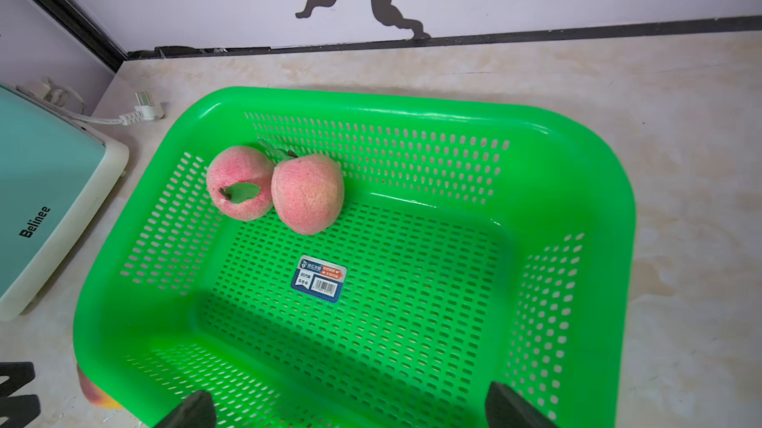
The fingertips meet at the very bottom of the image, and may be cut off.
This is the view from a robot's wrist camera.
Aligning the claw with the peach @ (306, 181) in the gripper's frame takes 4.1 cm to the left and 2.1 cm up.
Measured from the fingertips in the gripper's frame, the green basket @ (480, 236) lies 12.1 cm to the right, 2.5 cm down and 17.8 cm forward.
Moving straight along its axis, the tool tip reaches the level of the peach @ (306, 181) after 19.0 cm.
